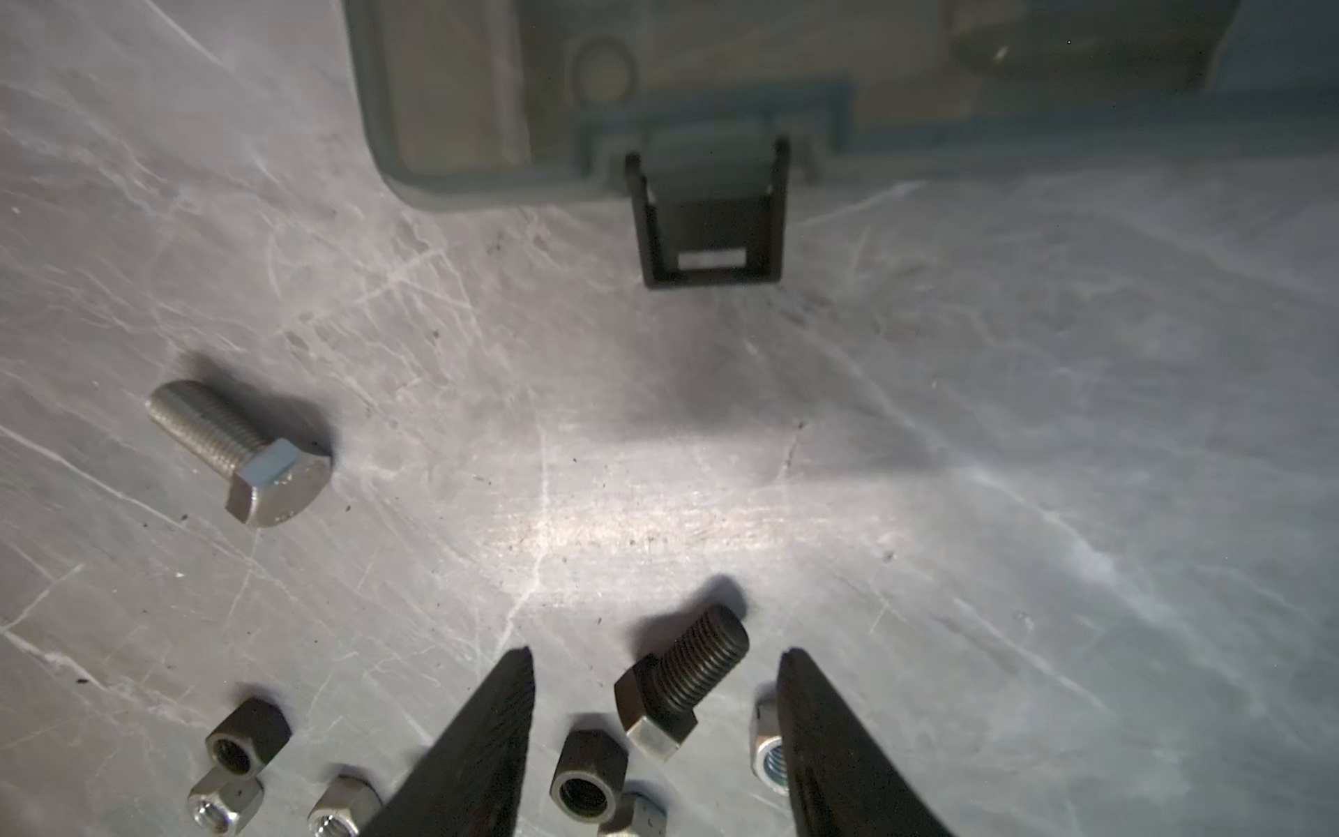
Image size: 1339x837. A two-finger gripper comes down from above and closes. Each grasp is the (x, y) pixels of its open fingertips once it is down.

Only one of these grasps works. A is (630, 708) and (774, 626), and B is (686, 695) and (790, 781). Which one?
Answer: A

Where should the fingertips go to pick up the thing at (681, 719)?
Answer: [[627, 608], [739, 696]]

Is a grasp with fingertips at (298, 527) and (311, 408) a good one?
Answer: Yes

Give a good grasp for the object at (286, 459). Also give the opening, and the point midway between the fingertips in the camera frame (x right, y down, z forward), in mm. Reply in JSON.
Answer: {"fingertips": [[253, 442], [349, 495]], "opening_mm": 34, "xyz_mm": [-111, 18, 147]}

